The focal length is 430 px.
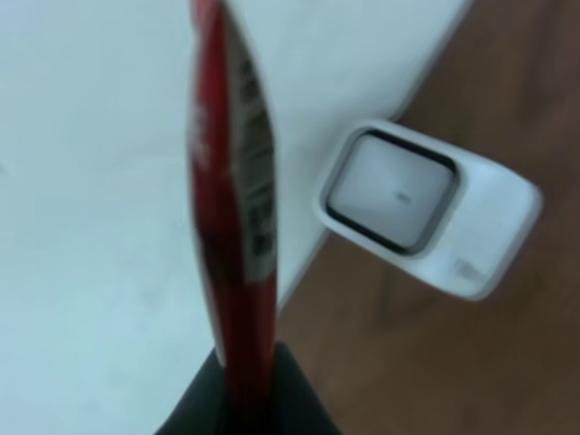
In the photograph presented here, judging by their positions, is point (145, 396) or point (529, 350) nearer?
point (529, 350)

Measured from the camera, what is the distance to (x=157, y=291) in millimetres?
366

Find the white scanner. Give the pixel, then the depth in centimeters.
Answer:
(422, 206), 29.6 centimeters

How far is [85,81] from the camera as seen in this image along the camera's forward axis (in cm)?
25.2

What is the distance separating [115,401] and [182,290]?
142mm

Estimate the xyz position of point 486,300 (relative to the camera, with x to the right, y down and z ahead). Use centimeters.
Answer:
(14.0, 6.0, 32.0)

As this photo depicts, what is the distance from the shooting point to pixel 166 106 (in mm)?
288

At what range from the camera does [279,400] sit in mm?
67

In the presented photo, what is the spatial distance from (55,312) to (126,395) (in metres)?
0.139

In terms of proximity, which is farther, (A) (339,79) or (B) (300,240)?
(B) (300,240)

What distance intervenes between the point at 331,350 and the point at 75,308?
228mm

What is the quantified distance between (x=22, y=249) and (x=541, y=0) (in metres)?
0.429

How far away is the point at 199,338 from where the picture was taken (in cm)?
42.7

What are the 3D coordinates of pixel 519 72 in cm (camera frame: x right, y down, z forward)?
(17.4, -11.1, 34.2)

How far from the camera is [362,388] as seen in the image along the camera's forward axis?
0.370m

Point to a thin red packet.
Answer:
(233, 212)

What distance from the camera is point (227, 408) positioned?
6.9 centimetres

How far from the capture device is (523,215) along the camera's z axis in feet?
1.010

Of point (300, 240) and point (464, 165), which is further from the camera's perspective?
point (300, 240)
